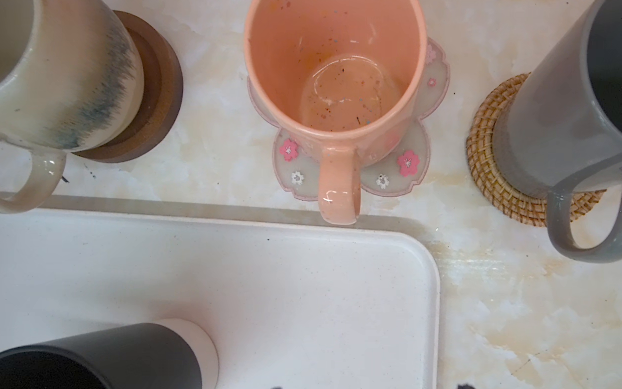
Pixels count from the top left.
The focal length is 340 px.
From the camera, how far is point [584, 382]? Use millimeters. I'd estimate 200 millimeters.
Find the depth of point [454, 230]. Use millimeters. Somewhere near 232 millimeters.
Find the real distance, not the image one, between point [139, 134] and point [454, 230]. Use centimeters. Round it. approx 24 centimeters
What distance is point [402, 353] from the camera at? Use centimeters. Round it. Point [402, 353] sits about 23 centimeters away.
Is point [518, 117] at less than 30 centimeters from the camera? yes
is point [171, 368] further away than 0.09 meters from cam yes
